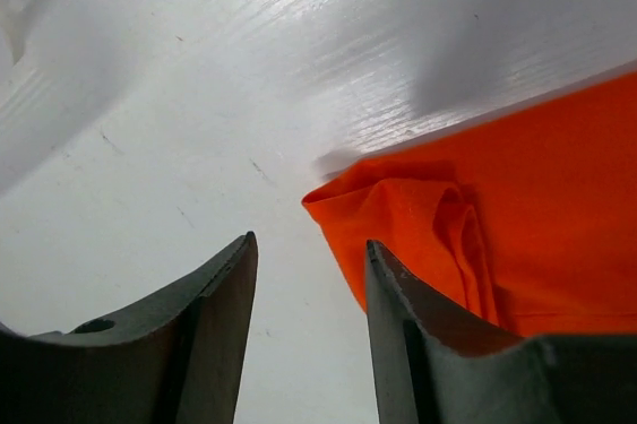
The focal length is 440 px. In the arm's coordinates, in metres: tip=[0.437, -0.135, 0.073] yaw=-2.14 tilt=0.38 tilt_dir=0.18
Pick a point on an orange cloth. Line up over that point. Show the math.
Orange cloth: at (574, 183)
Where the gripper would land: (351, 162)
Error right in the picture ≈ 0.088 m
Error up in the picture ≈ 0.009 m, ignoring height (the point only appears below the landing spot because of the viewpoint)
Picture right, in the arm's axes = (cos(yaw), sin(yaw)) = (cos(-2.14), sin(-2.14)) = (-0.539, -0.842)
Picture up, in the arm's axes = (-sin(yaw), cos(yaw)) = (0.842, -0.539)
Move = error right * picture right + error up * picture up = 0.088 * (-0.539, -0.842) + 0.009 * (0.842, -0.539) = (-0.040, -0.079) m
New position = tip + move = (0.437, -0.135) + (-0.040, -0.079) = (0.397, -0.214) m
Length of the move = sqrt((-0.040)^2 + (-0.079)^2) = 0.089 m
Lined up before the move (within 0.02 m)? 0.089 >= 0.02, so no
